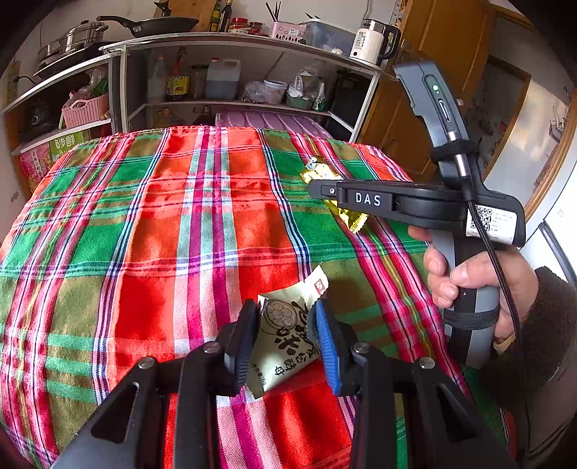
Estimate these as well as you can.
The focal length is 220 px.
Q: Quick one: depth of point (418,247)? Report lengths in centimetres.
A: About 20.5 cm
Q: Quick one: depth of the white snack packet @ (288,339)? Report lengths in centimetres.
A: About 10.2 cm
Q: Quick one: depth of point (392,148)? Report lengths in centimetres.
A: About 110.9 cm
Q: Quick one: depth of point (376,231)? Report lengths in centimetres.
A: About 20.5 cm
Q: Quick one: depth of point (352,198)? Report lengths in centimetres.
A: About 11.8 cm
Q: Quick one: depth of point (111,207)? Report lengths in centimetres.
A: About 15.0 cm
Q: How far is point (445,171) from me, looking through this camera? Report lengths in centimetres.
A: About 8.8 cm
